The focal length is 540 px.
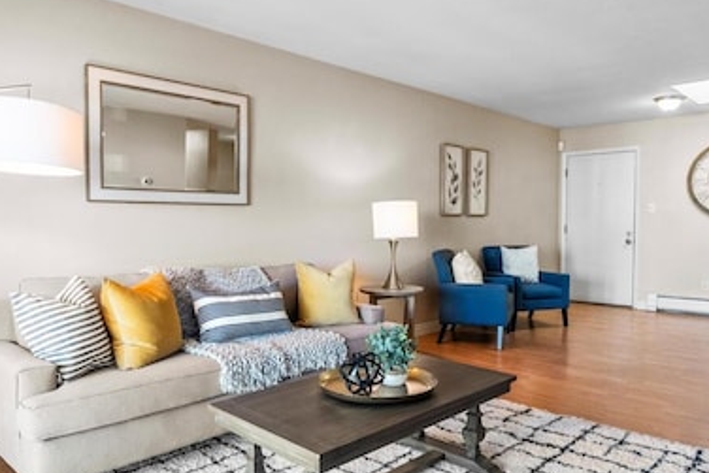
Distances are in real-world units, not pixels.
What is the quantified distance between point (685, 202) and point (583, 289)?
169 cm

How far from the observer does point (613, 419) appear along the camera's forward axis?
9.91 ft

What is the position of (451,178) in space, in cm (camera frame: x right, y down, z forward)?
(102, -61, 558)

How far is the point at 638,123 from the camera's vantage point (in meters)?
6.69

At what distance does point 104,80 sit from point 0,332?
1443 mm

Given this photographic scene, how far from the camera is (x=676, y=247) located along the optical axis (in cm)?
643

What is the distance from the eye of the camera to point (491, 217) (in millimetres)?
6201

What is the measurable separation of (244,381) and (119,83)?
73.5 inches

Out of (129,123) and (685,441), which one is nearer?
(685,441)

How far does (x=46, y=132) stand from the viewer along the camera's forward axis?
7.38ft

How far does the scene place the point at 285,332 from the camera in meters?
3.14

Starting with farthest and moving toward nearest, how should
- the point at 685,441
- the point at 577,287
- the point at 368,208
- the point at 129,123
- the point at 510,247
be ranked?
the point at 577,287
the point at 510,247
the point at 368,208
the point at 129,123
the point at 685,441

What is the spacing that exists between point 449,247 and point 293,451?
13.6 ft

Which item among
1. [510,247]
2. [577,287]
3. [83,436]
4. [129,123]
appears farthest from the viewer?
[577,287]

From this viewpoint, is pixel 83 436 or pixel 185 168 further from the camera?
pixel 185 168

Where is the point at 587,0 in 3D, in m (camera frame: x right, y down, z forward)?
(1.36, -1.37, 3.06)

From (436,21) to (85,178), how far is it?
7.58ft

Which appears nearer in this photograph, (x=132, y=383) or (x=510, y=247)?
(x=132, y=383)

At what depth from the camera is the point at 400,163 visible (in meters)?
5.03

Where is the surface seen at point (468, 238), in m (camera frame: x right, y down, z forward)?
(1.26, 0.02, 5.88)

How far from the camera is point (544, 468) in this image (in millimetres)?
2403

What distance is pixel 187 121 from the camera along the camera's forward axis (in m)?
3.50

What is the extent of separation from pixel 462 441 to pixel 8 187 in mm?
2619
